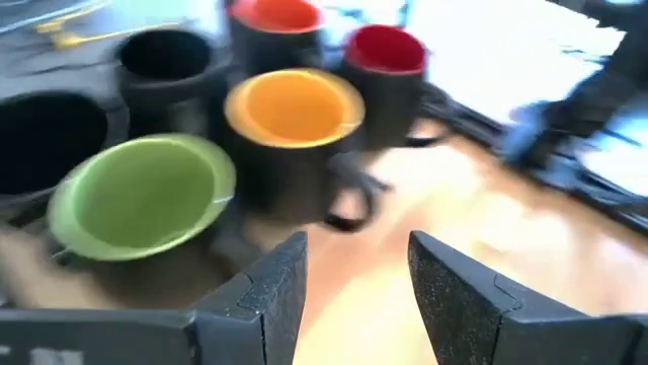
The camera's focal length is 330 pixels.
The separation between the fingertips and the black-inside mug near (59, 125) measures 27.8 cm.
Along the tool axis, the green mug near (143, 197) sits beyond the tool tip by 9.4 cm.
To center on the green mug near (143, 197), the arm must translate left.
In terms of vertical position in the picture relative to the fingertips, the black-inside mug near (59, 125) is further up.
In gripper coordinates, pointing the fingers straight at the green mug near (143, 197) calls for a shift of 12.6 cm left and 2.1 cm down.
